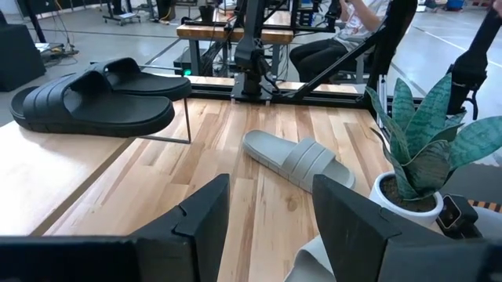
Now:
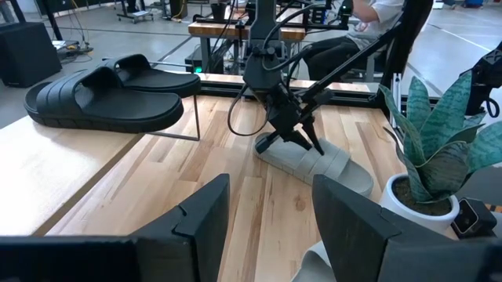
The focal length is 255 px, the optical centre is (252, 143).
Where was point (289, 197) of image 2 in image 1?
[281, 197]
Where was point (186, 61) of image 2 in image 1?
[174, 64]
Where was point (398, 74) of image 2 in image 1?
[383, 76]
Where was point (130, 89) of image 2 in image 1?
[120, 93]
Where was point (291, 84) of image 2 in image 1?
[280, 86]
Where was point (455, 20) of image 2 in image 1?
[437, 23]
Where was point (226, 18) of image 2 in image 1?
[214, 20]
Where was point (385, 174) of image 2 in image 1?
[373, 173]
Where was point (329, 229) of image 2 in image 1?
on the gripper
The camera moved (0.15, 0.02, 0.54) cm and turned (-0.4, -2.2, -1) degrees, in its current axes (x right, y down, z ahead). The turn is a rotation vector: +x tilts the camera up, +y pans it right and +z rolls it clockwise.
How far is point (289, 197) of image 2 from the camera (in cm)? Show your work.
Same point in image 1: (281, 197)
Lens distortion: small
Without the rotation = (281, 197) rotated by (0.4, 2.2, 1) degrees = (290, 196)
Disparity in x = 290 - 289 = 1 px, too small to triangulate
Estimated depth: about 47.3 cm
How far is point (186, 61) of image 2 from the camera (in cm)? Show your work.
Same point in image 1: (174, 64)
Lens distortion: small
Without the rotation = (174, 64) rotated by (0.4, 2.2, 1) degrees = (186, 62)
Disparity in y = 62 - 61 = 1 px, too small to triangulate
Estimated depth: about 229.9 cm
